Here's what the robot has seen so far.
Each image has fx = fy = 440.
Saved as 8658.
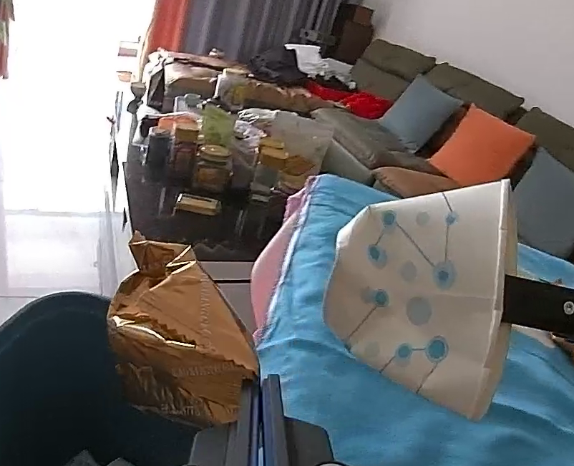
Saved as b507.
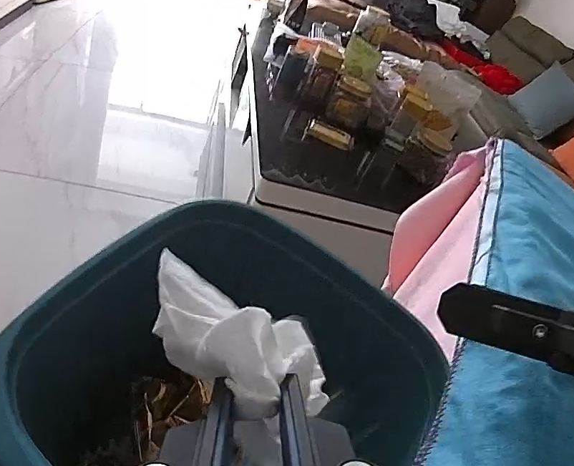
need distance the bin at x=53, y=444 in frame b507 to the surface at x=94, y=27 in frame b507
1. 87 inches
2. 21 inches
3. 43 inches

1

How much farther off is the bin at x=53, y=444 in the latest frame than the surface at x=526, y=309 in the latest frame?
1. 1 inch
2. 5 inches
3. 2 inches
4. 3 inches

3

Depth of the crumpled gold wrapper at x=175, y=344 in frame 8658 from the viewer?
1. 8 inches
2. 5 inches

2

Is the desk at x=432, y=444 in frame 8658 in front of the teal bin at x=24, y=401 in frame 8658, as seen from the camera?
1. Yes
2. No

1

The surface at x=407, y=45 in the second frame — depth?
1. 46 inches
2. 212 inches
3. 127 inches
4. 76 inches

4

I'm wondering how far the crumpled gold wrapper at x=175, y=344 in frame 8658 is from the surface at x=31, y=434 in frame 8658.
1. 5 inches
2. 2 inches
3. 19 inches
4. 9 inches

4

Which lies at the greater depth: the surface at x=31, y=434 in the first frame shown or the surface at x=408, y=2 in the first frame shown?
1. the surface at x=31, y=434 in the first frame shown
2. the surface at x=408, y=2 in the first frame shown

2

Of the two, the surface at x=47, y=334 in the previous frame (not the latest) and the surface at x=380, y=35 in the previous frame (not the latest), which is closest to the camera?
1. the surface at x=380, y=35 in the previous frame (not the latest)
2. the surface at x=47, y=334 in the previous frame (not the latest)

2

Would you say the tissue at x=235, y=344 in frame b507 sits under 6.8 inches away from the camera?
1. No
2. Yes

2

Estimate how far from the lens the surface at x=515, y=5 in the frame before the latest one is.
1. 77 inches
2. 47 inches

1

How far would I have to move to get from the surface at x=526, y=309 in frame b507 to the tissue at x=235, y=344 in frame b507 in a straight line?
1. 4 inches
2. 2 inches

1

